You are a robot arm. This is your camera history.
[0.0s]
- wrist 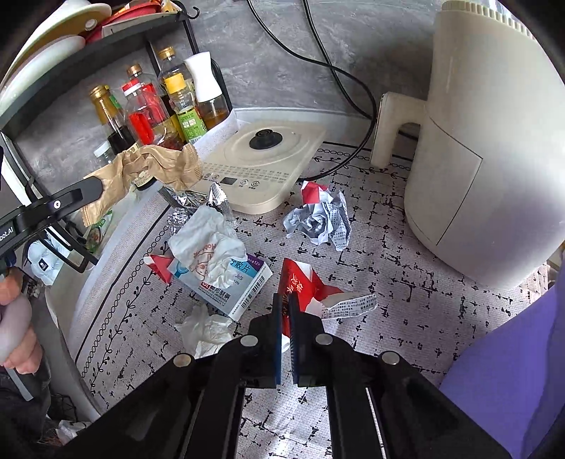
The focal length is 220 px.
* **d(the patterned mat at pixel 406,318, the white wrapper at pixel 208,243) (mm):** 211
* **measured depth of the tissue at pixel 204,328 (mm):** 179
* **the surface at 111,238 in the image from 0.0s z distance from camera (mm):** 253
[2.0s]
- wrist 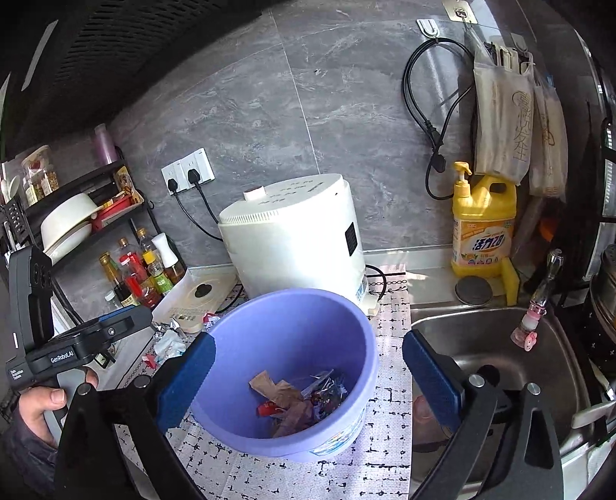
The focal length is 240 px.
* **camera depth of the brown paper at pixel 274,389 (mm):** 279
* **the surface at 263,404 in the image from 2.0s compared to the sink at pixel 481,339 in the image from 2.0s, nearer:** surface at 263,404 in the image from 2.0s
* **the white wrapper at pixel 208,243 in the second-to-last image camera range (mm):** 213
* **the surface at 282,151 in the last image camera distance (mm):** 476
